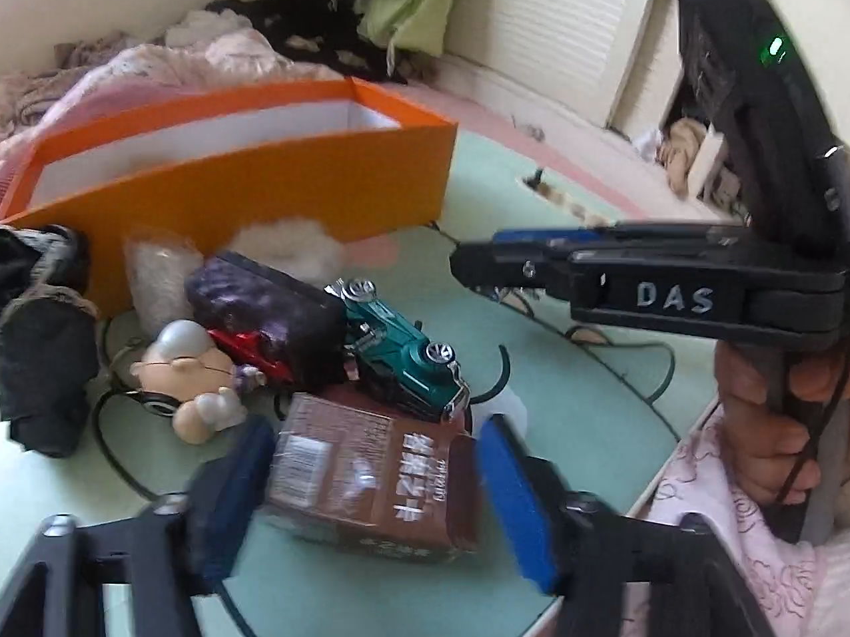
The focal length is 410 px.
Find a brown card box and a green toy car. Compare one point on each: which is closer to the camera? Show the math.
Brown card box: at (366, 481), depth ~ 11.1 cm
Green toy car: at (407, 370), depth ~ 13.6 cm
Compare the depths: 11.1 < 13.6
Answer: brown card box
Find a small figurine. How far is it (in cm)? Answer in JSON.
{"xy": [181, 367], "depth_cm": 12.1}
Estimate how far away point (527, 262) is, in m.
0.133
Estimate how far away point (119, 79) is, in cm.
41.2
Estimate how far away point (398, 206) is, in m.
0.227
